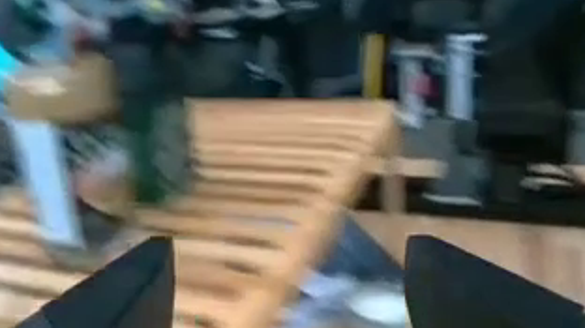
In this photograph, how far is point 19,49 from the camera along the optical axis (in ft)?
4.29

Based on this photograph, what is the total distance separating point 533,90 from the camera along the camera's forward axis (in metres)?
0.66

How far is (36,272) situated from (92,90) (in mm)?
115

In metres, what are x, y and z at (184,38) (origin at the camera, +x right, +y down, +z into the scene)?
(-0.378, -0.436, 2.078)

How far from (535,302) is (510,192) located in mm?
693

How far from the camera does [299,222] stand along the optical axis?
0.38 meters

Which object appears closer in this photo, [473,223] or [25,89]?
[25,89]

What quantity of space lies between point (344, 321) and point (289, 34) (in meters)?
1.63

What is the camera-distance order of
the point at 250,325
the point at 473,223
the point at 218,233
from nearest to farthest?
the point at 250,325, the point at 218,233, the point at 473,223

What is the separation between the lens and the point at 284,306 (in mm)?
315

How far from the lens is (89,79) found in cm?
31.1

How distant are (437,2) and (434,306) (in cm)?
107.2

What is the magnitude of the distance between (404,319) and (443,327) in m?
0.43

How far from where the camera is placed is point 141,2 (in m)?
2.39

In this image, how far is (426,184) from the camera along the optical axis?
0.80 meters

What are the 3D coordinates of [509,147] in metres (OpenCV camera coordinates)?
(0.247, -0.020, 0.727)

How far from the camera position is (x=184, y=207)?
1.357ft

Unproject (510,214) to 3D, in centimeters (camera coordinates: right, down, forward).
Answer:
(24.7, 5.8, 72.3)

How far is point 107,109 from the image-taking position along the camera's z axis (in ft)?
1.06

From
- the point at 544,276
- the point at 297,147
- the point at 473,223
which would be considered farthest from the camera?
the point at 473,223

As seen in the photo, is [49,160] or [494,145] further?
[494,145]

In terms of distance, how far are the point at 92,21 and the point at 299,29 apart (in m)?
0.86

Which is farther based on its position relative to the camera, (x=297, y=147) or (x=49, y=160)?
(x=297, y=147)
